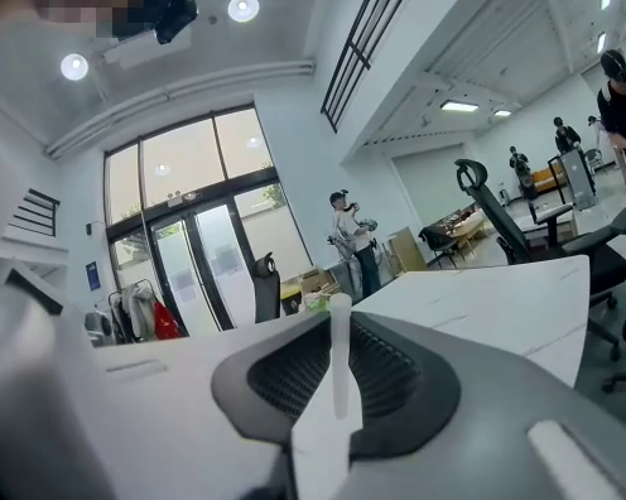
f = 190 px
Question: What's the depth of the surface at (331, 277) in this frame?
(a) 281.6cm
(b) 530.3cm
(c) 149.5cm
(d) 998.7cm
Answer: (a) 281.6cm

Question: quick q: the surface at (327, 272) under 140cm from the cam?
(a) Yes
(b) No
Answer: (b) No

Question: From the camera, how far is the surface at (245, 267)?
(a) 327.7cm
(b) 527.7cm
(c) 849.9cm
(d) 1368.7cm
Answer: (a) 327.7cm

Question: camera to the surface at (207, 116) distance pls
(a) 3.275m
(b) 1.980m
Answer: (a) 3.275m

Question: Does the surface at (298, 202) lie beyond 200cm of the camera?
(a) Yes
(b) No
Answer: (a) Yes

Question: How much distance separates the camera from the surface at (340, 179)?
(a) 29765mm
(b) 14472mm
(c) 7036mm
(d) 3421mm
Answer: (d) 3421mm

